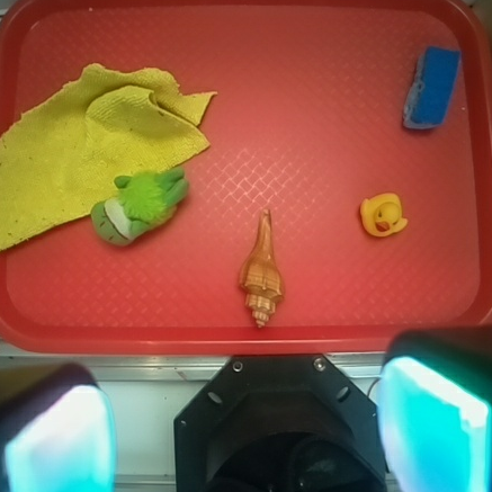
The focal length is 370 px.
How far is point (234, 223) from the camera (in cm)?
28.5
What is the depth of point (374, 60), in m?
0.30
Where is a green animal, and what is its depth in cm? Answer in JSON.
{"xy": [146, 200], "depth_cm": 25.7}
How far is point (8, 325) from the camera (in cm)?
26.3
